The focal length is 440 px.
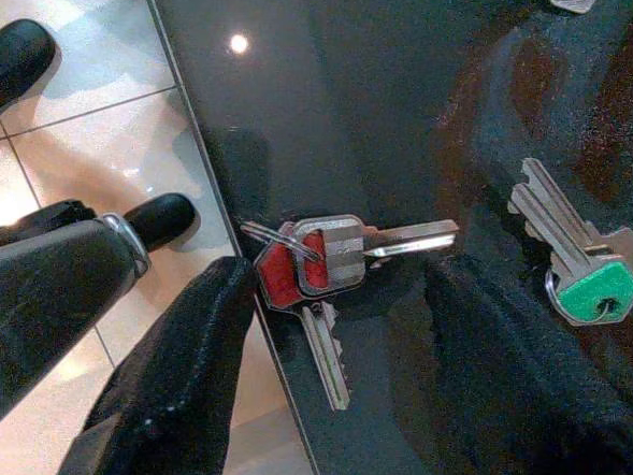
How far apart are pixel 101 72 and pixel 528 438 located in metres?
0.720

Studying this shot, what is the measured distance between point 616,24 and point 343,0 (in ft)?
0.273

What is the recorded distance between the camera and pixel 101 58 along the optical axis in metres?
0.629

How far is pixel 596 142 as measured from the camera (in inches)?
5.09

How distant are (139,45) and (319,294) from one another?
25.86 inches

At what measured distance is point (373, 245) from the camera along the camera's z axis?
0.114 metres

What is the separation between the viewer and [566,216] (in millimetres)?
120

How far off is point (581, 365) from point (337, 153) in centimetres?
7.4

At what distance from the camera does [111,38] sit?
62.6cm

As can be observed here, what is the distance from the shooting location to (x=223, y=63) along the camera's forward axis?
0.109m

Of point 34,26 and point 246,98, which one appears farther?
point 34,26

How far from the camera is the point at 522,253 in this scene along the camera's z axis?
0.405ft

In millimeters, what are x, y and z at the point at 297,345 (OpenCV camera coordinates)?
(-5, 30, 122)

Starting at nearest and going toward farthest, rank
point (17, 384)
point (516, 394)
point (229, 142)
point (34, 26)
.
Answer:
point (516, 394)
point (229, 142)
point (17, 384)
point (34, 26)

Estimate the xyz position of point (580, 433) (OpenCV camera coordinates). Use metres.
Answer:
(0.035, 0.026, 0.058)

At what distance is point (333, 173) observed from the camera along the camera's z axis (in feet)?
0.380

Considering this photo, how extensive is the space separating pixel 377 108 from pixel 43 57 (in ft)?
2.179

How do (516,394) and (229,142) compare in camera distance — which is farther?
(229,142)

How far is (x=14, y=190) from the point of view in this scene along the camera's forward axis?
0.631 meters

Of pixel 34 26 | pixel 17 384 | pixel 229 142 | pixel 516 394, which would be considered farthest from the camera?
pixel 34 26

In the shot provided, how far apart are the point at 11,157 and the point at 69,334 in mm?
562

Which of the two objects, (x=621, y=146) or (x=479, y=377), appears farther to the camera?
(x=621, y=146)

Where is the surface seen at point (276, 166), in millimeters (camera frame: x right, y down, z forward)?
(-10, -19, 113)
